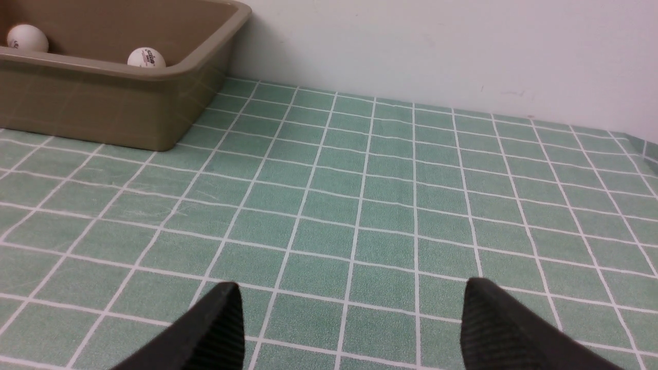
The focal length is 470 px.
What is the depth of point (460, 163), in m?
0.47
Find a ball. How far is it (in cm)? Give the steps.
Position in the image: (145, 57)
Edges: (129, 56), (163, 58)
Size in the image = √((163 − 129)² + (58 − 56)²) = 34 px
Physical size ≈ 3.6 cm
Distance from the camera = focal length × physical size / size in the image = 470 × 3.6 / 34 = 49.8 cm
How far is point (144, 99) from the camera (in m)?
0.38
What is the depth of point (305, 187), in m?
0.41
